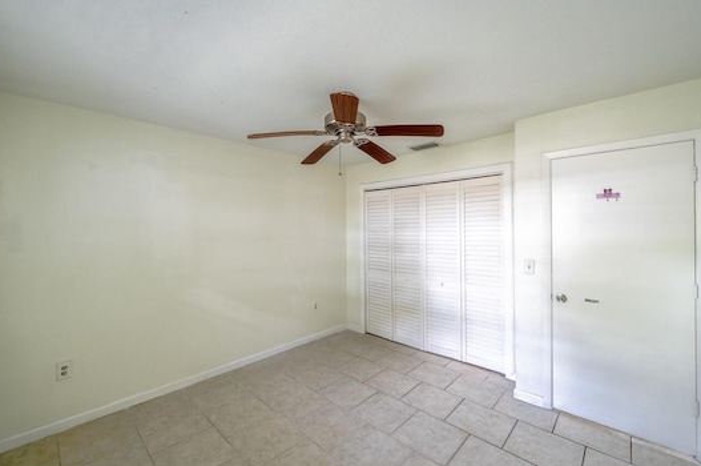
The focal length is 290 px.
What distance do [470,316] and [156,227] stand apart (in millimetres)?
3251

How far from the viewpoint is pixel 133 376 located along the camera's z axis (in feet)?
8.24

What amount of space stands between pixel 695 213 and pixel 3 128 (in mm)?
4594

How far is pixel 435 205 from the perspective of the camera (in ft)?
11.4

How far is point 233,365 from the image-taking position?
3.13 metres

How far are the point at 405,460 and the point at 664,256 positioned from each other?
218 centimetres

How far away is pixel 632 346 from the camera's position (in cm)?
210

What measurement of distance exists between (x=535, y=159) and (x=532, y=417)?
6.77 feet

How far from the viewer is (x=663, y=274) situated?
1997 mm

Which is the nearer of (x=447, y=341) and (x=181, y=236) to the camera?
(x=181, y=236)

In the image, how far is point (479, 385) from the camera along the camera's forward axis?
2789 millimetres

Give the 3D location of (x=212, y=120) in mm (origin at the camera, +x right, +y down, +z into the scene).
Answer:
(-1200, -973, 2538)

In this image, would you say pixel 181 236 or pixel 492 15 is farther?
pixel 181 236

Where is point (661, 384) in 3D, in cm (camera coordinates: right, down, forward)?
(209, 102, 201)

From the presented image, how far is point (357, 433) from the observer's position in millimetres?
2156

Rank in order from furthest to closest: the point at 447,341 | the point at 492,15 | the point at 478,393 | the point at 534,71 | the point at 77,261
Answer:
the point at 447,341, the point at 478,393, the point at 77,261, the point at 534,71, the point at 492,15

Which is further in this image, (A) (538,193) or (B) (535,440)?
(A) (538,193)

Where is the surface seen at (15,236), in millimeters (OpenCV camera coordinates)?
(-2311, 24, 2015)

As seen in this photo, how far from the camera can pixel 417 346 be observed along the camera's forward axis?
12.1ft

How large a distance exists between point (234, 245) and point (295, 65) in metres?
2.07

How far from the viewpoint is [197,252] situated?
2899 millimetres

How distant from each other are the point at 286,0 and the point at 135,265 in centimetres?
241

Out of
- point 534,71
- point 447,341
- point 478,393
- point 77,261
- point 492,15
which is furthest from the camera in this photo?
point 447,341
